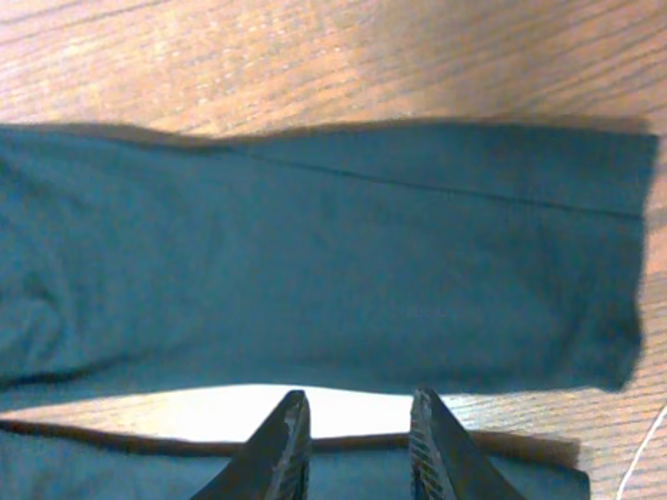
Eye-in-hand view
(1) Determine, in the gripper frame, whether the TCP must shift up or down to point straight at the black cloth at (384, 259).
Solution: down
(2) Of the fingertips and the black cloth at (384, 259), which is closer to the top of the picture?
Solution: the black cloth at (384, 259)
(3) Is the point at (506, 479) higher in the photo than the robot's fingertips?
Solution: no
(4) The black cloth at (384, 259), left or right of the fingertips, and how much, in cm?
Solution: right: 1.2 centimetres
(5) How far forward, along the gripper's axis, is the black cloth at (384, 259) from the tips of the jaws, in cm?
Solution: 14.8 centimetres
